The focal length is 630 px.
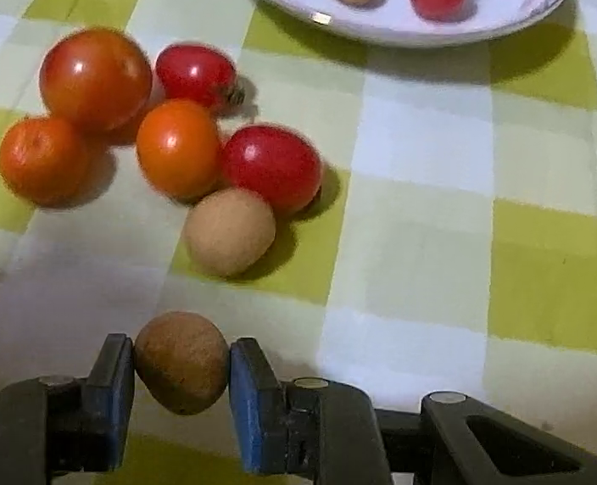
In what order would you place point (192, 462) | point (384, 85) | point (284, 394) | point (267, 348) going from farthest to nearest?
point (384, 85)
point (267, 348)
point (192, 462)
point (284, 394)

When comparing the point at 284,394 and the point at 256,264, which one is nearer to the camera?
the point at 284,394

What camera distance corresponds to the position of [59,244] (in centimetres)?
21.6

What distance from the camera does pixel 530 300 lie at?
21.7 cm

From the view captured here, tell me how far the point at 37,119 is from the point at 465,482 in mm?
193

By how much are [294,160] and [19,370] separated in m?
0.116

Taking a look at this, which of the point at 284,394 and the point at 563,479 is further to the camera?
the point at 284,394

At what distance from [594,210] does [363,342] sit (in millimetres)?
112

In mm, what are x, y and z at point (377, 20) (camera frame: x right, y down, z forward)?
(38, -99, 272)

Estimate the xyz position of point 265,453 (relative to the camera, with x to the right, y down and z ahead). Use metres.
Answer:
(-0.005, 0.035, 0.101)

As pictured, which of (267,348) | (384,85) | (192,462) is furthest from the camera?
(384,85)

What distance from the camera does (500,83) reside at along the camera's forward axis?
26.7 cm

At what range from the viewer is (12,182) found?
209 mm

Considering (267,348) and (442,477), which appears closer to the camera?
(442,477)

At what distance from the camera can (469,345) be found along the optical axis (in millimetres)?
208

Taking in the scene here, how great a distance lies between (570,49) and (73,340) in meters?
0.259

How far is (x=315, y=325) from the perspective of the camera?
8.23 inches

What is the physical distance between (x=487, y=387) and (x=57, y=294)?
0.490 feet

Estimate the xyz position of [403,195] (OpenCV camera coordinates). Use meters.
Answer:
(0.040, -0.017, 0.237)

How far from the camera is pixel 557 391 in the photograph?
0.657 feet

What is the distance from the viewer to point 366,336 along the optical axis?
0.683 feet

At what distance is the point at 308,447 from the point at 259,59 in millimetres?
203

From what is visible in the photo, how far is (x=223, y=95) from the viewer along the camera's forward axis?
23.8 centimetres
